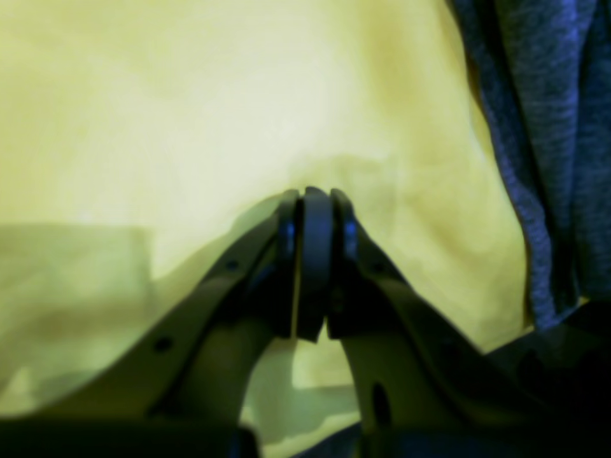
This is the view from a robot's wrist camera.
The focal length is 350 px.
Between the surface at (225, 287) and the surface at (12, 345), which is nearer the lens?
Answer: The surface at (225, 287).
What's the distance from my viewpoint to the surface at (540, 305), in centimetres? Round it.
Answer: Approximately 18cm.
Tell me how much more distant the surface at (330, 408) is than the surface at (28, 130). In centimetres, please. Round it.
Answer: Approximately 5cm.
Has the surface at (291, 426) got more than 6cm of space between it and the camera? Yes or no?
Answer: Yes.
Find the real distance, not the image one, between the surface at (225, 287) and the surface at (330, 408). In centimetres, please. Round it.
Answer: Approximately 11cm.
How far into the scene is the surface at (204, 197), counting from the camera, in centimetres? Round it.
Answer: Approximately 12cm.
